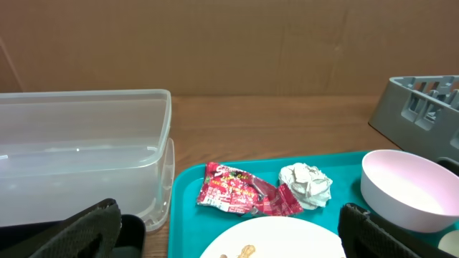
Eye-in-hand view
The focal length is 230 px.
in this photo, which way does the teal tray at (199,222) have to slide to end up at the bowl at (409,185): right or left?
right

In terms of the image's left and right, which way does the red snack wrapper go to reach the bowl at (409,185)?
right

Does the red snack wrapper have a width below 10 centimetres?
yes

